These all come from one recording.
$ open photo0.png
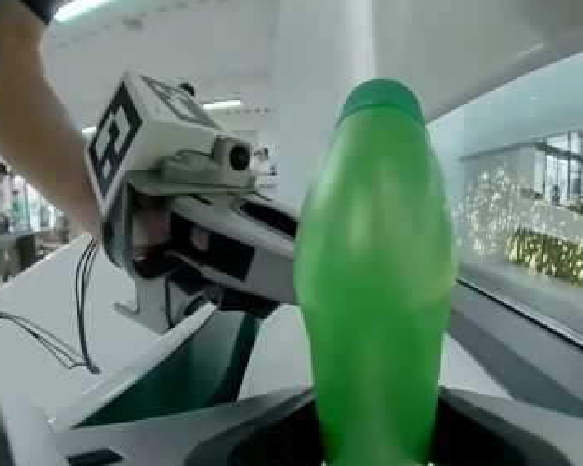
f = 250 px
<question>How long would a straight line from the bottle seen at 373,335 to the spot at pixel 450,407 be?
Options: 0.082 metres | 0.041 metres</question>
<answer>0.041 metres</answer>
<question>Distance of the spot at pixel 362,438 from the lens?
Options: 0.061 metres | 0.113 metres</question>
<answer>0.061 metres</answer>
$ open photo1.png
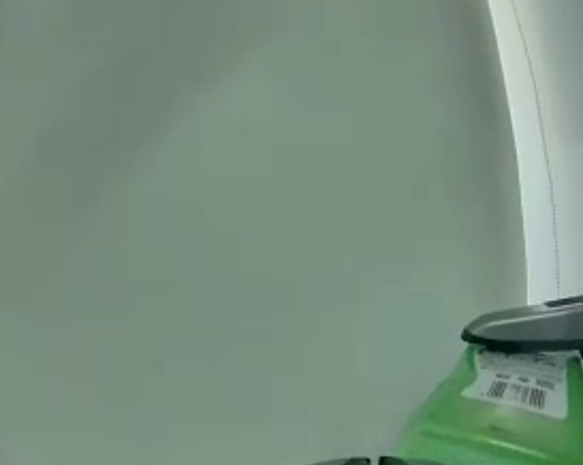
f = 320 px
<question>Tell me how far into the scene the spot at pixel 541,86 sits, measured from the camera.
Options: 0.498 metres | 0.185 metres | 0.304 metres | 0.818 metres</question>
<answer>0.498 metres</answer>
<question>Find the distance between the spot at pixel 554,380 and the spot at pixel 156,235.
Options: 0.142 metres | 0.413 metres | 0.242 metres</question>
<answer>0.413 metres</answer>
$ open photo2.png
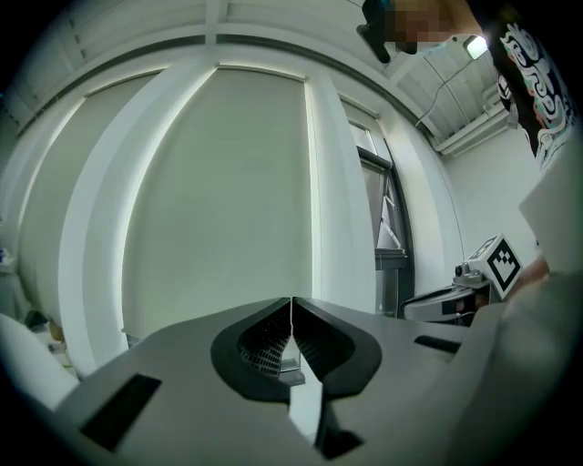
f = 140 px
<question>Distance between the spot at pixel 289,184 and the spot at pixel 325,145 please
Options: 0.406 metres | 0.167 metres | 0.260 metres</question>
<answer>0.260 metres</answer>
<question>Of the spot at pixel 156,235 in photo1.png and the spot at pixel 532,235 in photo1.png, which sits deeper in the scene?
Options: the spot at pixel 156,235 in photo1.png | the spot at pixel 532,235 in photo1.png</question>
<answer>the spot at pixel 532,235 in photo1.png</answer>
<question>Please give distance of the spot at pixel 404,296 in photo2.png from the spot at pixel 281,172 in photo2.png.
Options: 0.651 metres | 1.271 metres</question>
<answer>1.271 metres</answer>
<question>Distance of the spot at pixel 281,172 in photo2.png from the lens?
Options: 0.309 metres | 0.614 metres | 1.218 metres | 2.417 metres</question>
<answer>0.614 metres</answer>
